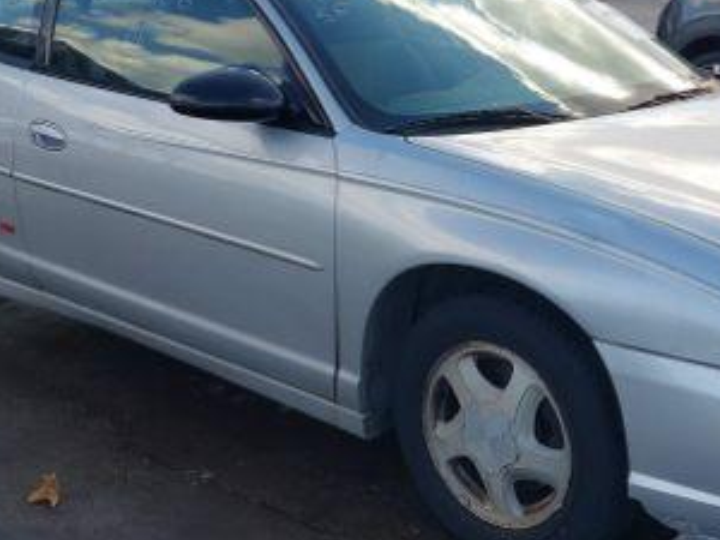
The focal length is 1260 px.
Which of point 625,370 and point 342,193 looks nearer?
point 625,370

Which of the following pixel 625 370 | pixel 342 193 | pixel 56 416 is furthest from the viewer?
pixel 56 416

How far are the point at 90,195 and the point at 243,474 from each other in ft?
3.33

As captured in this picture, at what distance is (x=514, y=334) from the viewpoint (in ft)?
9.77

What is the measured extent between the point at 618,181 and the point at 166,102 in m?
1.49

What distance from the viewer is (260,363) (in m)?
3.67

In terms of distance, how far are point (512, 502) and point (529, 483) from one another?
7 centimetres

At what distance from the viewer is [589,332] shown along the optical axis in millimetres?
2820

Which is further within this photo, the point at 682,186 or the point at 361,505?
the point at 361,505

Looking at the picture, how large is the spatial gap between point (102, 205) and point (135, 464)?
81 centimetres

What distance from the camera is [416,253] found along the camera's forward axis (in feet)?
10.3

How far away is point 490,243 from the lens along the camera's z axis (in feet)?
9.82

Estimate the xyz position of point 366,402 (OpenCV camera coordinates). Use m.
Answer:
(0.02, 0.36, 3.43)

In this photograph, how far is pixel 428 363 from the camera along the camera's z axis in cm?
323

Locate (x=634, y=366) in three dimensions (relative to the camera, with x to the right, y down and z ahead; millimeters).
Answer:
(607, 212, 2745)

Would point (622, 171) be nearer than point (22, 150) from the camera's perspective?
Yes

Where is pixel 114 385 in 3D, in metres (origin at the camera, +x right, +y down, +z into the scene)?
(-0.87, 0.41, 4.56)

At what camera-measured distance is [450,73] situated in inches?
141

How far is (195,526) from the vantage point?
352 cm

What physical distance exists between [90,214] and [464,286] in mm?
1451

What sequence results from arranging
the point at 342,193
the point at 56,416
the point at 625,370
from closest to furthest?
1. the point at 625,370
2. the point at 342,193
3. the point at 56,416

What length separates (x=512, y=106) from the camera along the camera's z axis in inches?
139

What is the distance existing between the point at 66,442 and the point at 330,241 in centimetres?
129
